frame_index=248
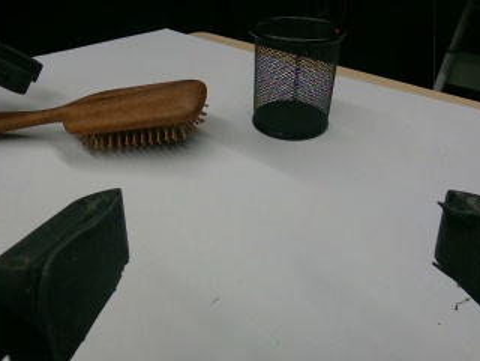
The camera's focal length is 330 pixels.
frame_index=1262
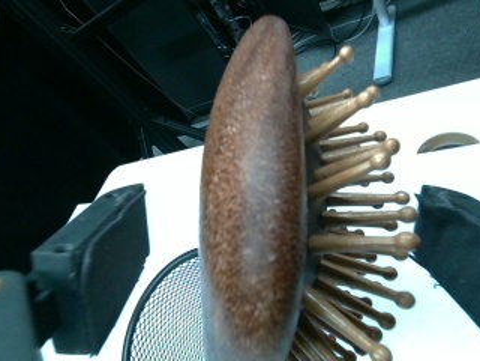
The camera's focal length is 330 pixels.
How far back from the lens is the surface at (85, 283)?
65 mm

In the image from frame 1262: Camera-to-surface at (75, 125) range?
1373 mm

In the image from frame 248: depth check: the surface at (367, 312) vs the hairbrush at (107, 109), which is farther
the hairbrush at (107, 109)

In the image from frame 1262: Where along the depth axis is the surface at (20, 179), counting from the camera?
1171 mm

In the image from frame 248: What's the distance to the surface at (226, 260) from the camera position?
211 mm

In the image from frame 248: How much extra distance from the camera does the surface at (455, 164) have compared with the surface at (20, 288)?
236 mm

